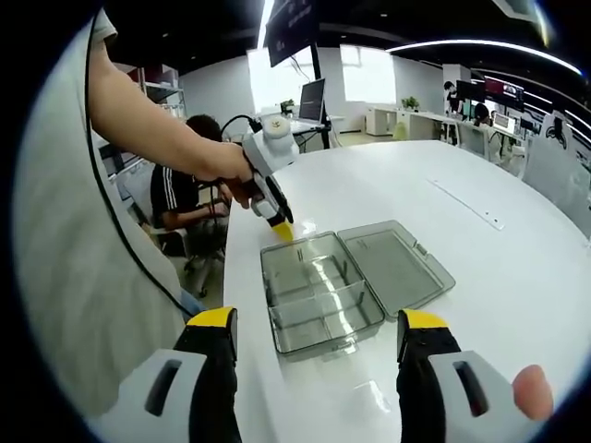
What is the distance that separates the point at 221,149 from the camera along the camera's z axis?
0.779 ft

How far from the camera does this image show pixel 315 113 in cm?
86.4

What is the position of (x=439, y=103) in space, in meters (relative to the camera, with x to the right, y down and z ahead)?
(3.838, -3.613, 4.039)

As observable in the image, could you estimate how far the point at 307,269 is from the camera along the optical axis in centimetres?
30.3

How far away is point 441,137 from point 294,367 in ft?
15.478

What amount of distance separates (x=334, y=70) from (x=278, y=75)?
1.367 meters

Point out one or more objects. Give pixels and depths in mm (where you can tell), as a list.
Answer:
- person [185,194]
- monitor [312,96]: 868 mm
- fixture [319,305]: 215 mm

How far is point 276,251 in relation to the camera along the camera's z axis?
0.944 feet

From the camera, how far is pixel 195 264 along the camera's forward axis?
132.0 centimetres

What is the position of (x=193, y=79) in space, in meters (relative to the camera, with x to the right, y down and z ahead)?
(-2.633, -3.260, 2.863)

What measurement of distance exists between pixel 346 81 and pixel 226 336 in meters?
5.138

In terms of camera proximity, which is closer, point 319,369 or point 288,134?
point 319,369

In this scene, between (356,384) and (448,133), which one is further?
(448,133)

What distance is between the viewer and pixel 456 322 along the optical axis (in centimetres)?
18.1

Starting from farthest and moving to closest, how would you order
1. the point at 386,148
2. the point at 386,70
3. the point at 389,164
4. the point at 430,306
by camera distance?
the point at 386,70, the point at 386,148, the point at 389,164, the point at 430,306

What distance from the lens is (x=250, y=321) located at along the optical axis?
0.234 meters

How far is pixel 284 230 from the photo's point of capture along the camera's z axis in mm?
323

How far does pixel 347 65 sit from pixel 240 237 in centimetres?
506.0
